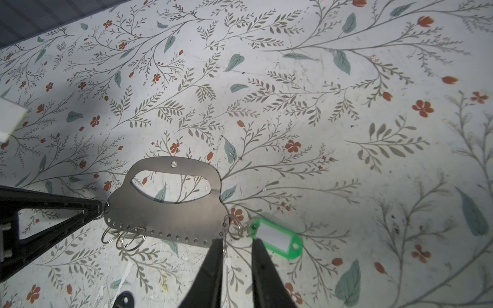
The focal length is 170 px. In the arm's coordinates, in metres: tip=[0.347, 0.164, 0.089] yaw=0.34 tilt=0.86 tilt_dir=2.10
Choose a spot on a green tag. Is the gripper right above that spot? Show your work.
Green tag: at (277, 239)
Where the gripper would land: (253, 237)
Error right in the image ~ 0.023 m
Error up in the image ~ -0.001 m
Image right, in the arm's axes = (cos(yaw), sin(yaw)) = (cos(0.34), sin(0.34)) = (0.943, 0.333)
Image up, in the arm's axes = (-sin(yaw), cos(yaw)) = (-0.333, 0.943)
Move = error right * image right + error up * image up = 0.023 * (0.943, 0.333) + (-0.001) * (-0.333, 0.943) = (0.022, 0.007) m
Target = tip + move = (0.347, 0.164) + (0.022, 0.007) = (0.369, 0.171) m
Distance to move = sqrt(0.022**2 + 0.007**2) = 0.023 m
Lined up (within 0.02 m)? 0.023 >= 0.02, so no
